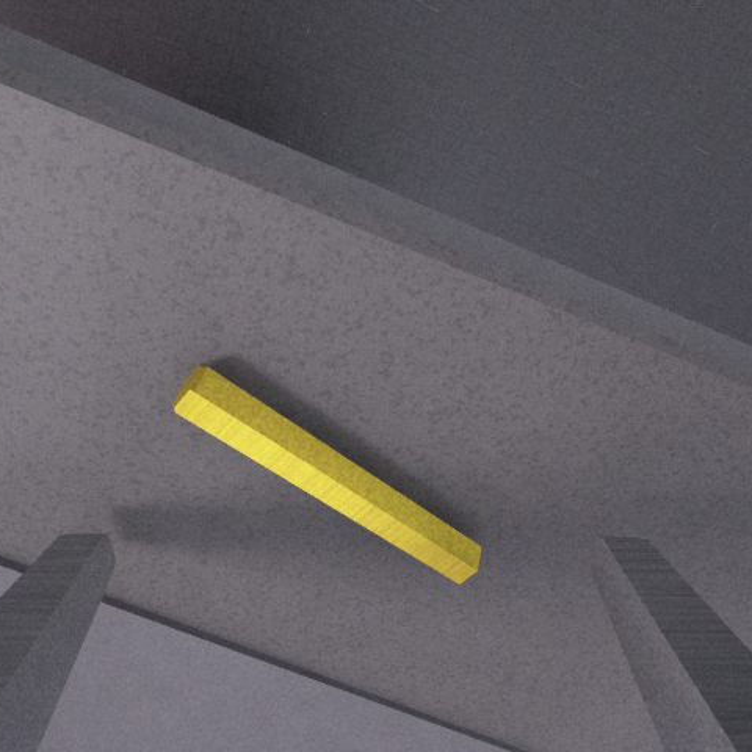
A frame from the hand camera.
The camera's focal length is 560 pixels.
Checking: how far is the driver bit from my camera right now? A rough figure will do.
The driver bit sits about 0.09 metres away.

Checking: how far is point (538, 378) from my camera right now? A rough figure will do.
Point (538, 378) sits about 0.09 metres away.

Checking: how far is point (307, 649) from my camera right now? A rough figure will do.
Point (307, 649) sits about 0.12 metres away.

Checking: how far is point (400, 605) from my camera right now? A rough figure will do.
Point (400, 605) sits about 0.12 metres away.

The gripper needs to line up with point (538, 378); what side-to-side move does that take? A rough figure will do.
0.03 metres right to line up with point (538, 378).

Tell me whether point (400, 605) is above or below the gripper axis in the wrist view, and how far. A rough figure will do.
0.03 metres down in the tool frame.

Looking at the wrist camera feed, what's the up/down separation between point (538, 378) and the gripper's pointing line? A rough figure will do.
Around 0.03 metres up, I think.

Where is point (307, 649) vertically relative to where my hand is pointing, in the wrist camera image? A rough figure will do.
About 0.04 metres down.

